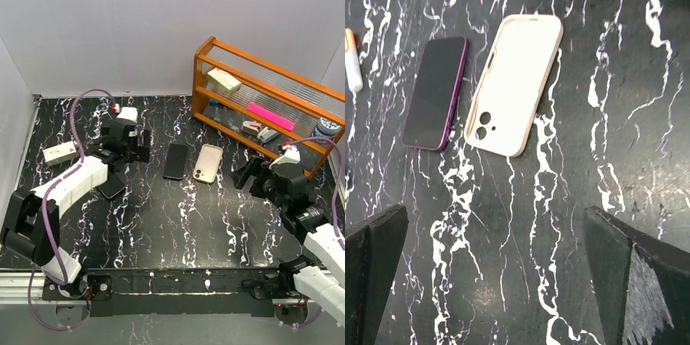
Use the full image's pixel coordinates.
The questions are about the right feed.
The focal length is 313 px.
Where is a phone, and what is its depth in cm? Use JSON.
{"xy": [435, 93], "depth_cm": 38.8}
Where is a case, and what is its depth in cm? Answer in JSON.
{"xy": [515, 83], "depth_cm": 33.5}
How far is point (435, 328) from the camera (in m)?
0.343
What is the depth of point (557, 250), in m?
0.289
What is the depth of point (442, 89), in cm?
38.4
